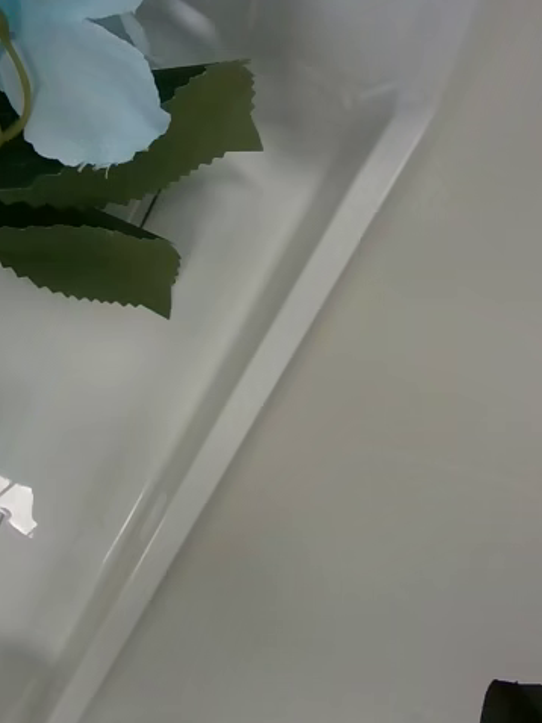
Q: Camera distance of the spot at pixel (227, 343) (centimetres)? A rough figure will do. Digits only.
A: 25
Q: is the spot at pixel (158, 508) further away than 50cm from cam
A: No.
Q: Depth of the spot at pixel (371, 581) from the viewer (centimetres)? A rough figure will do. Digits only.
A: 29
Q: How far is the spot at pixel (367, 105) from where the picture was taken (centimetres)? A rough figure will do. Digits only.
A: 23
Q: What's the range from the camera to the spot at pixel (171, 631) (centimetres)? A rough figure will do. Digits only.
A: 28
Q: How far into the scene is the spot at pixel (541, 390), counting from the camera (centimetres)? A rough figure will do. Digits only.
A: 27
